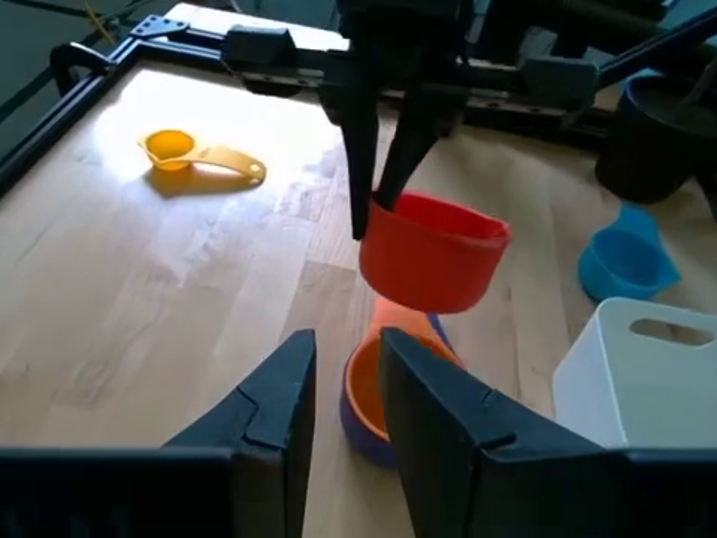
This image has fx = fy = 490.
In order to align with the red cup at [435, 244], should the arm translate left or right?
right
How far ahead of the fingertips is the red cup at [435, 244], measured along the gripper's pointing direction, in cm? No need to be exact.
12
